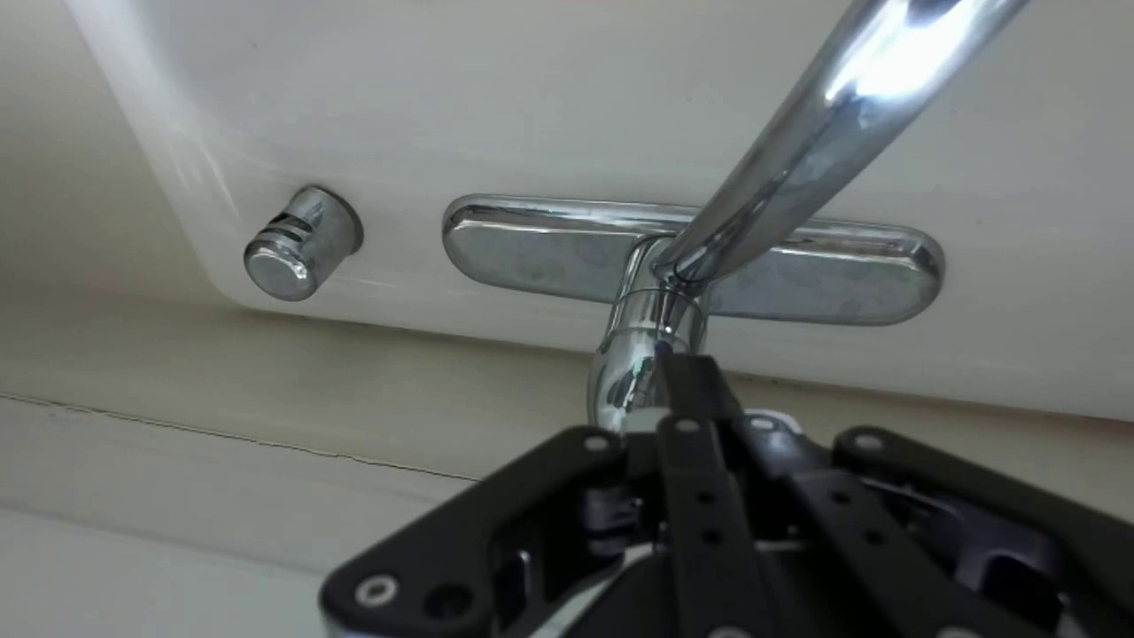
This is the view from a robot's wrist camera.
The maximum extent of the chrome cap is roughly 7.0 cm.
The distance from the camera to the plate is 36.7 cm.
